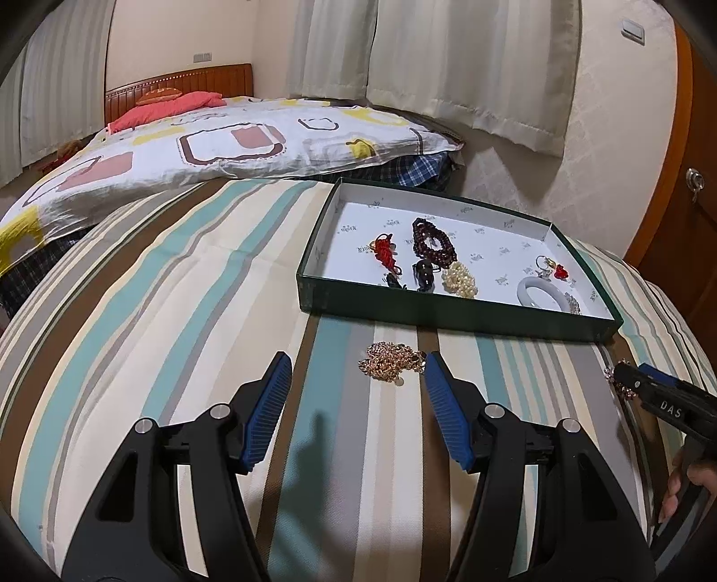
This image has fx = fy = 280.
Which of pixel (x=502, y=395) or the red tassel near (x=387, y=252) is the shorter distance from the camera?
Pixel (x=502, y=395)

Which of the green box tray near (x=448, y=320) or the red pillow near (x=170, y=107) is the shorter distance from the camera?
The green box tray

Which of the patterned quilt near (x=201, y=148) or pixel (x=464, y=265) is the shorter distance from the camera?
Pixel (x=464, y=265)

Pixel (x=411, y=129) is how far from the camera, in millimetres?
Approximately 812 mm

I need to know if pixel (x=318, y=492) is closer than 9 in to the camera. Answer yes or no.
Yes

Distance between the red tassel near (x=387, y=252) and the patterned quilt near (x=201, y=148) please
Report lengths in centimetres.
Approximately 52.1 cm

